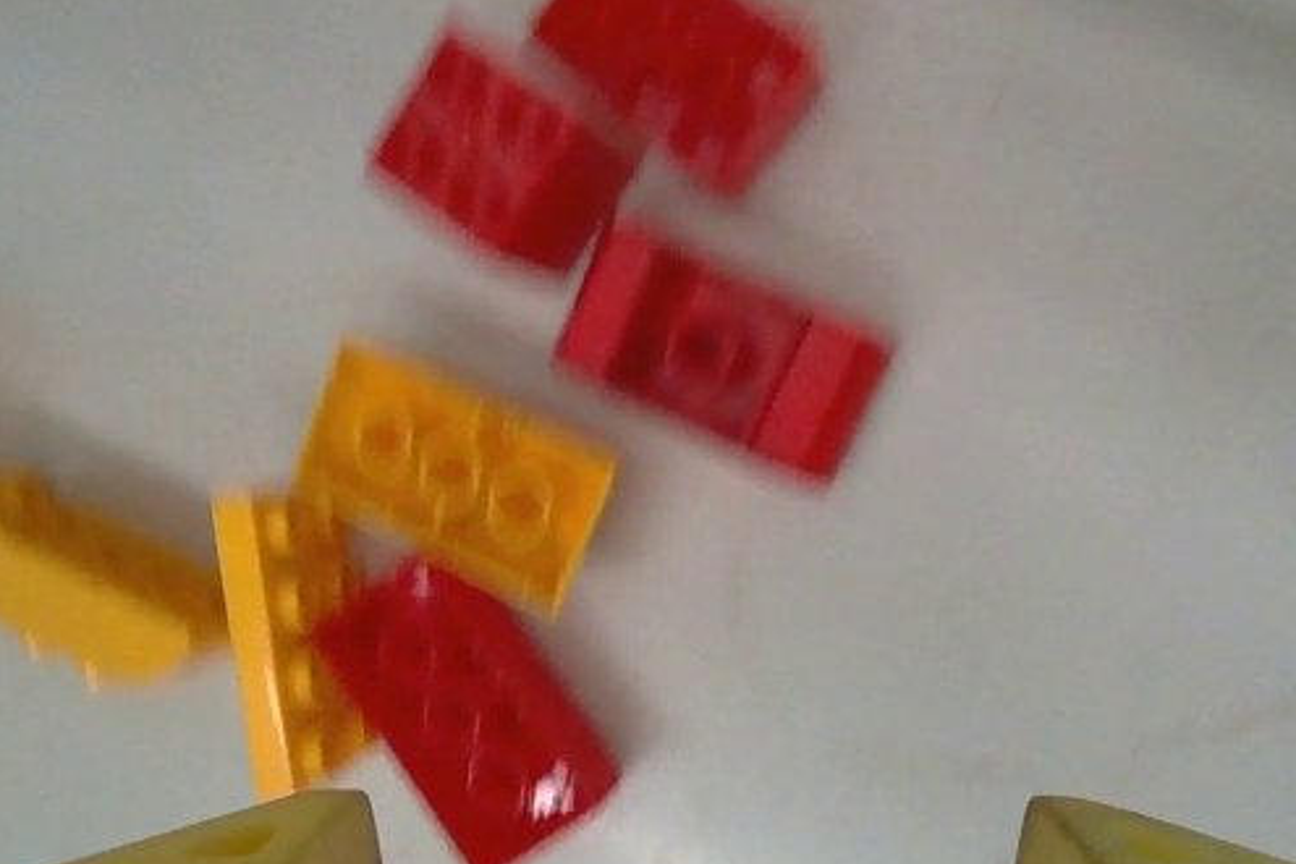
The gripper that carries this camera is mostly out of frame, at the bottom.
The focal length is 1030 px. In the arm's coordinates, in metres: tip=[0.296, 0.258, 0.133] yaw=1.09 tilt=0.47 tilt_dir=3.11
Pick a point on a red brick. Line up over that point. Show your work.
Red brick: at (467, 721)
Spot straight below the gripper: (822, 618)
Error right in the picture ≈ -0.069 m
Error up in the picture ≈ -0.020 m
Picture right, in the arm's axes = (cos(yaw), sin(yaw)) = (cos(1.09), sin(1.09)) = (0.462, 0.887)
Picture up, in the arm's axes = (-sin(yaw), cos(yaw)) = (-0.887, 0.462)
Move = error right × picture right + error up × picture up = -0.069 × (0.462, 0.887) + (-0.020) × (-0.887, 0.462) = (-0.014, -0.070) m
Goal = tip + move = (0.296, 0.258) + (-0.014, -0.070) = (0.282, 0.188) m
Distance to move = √((-0.014)² + (-0.070)²) = 0.071 m
Already lined up (within 0.02 m)? 0.071 ≥ 0.02, so no
